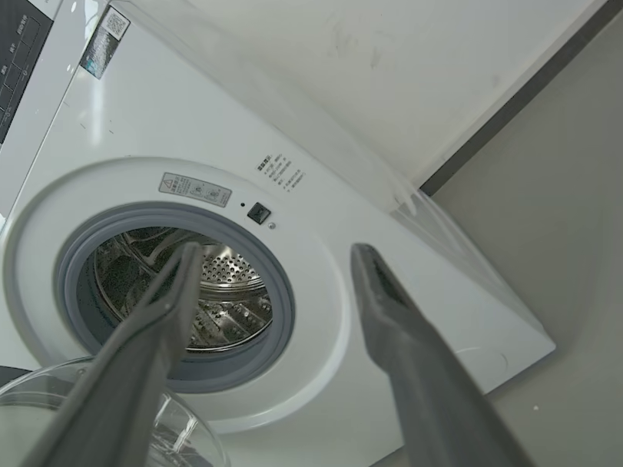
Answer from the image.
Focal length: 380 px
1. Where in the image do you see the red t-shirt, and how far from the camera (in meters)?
not in this picture
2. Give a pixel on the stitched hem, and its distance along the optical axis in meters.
can't see any stitched hem
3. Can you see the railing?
no
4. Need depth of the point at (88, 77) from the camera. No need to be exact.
0.36 meters
